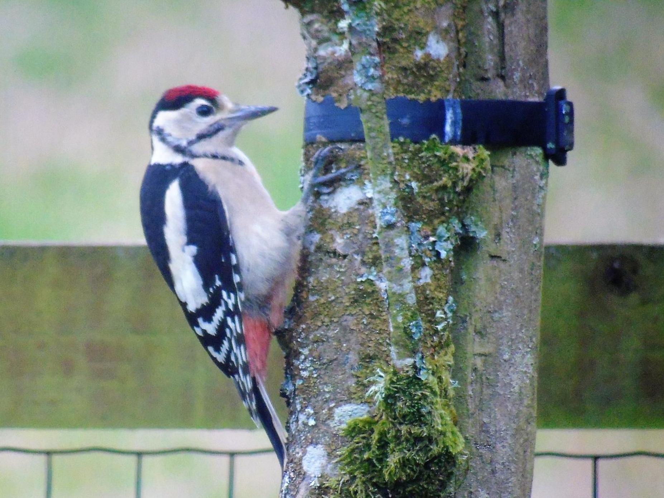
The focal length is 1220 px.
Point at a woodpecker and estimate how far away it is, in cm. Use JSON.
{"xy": [222, 236], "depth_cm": 70.9}
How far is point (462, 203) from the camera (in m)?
0.54
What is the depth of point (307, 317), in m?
0.54
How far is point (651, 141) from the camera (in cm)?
87.3
